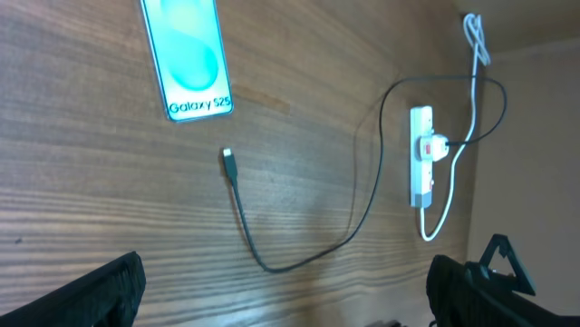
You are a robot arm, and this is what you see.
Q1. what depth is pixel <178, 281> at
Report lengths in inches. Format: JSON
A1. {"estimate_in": 11.4}

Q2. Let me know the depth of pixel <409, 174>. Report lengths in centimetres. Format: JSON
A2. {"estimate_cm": 59.3}

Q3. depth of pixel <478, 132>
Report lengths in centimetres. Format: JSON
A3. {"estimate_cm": 85.3}

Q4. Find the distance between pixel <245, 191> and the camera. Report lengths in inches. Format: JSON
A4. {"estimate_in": 13.2}

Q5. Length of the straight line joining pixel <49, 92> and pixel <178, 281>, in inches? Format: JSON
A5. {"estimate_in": 7.7}

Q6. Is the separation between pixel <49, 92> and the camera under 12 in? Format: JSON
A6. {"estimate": true}

